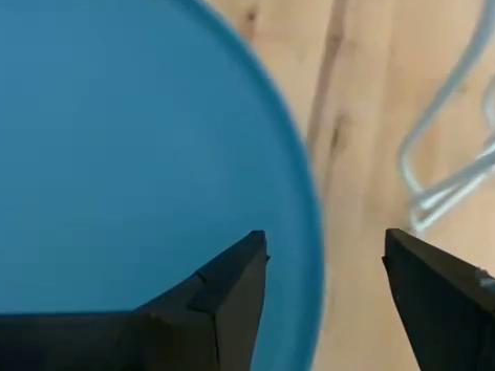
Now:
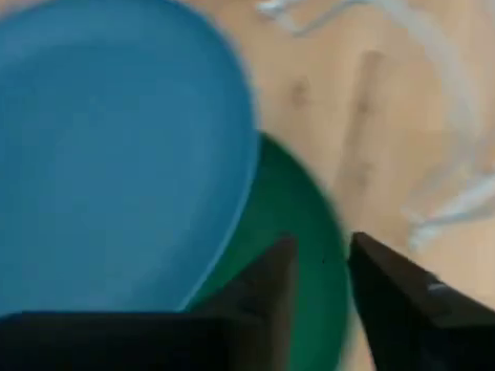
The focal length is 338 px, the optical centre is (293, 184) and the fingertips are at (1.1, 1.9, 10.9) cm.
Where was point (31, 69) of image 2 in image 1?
out of view
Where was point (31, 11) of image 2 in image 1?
out of view
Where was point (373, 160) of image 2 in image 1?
[351, 112]
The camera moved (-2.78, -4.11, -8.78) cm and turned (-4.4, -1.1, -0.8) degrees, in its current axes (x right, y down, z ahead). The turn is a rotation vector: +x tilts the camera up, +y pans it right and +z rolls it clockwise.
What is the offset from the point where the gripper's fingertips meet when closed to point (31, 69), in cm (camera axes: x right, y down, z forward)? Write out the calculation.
Match in image 1: out of view, so can't triangulate
Depth by eye ≈ 21.7 cm
Right of the camera ≈ -17.0 cm
Down from the camera ≈ -7.5 cm
Offset = (right, down, depth) − fingertips = (-17.0, -7.5, 21.7) − (1.1, 1.9, 10.9) = (-18.1, -9.4, 10.8) cm
Would closing now pinch that exact spot? no
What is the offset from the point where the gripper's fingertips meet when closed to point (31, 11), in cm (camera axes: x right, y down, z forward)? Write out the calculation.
Match in image 1: out of view, so can't triangulate
Depth by eye ≈ 21.3 cm
Right of the camera ≈ -16.7 cm
Down from the camera ≈ -11.1 cm
Offset = (right, down, depth) − fingertips = (-16.7, -11.1, 21.3) − (1.1, 1.9, 10.9) = (-17.8, -13.0, 10.4) cm
Would closing now pinch that exact spot? no
